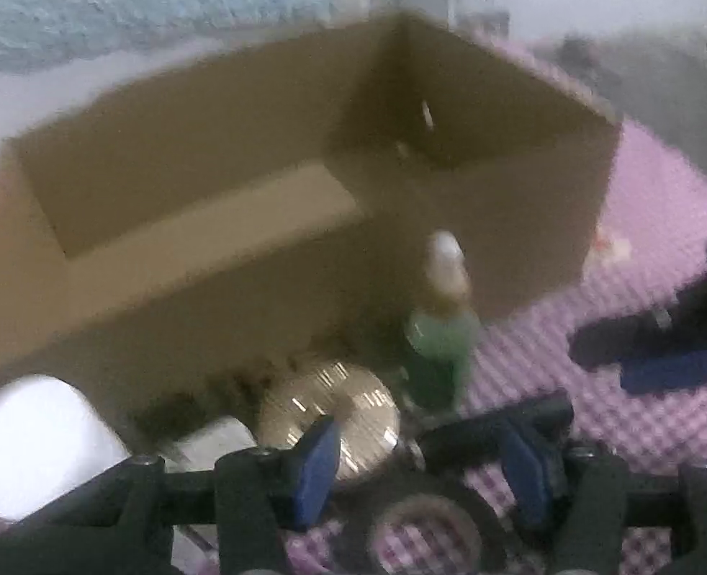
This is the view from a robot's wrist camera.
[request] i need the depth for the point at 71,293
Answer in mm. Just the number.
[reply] 349
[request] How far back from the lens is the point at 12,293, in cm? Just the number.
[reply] 24.3
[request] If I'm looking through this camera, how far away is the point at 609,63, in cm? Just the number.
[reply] 178.2
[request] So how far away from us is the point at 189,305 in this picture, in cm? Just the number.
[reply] 18.5
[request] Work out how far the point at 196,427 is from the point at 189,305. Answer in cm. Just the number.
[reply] 7.2
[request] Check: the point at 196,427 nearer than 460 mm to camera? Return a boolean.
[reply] True
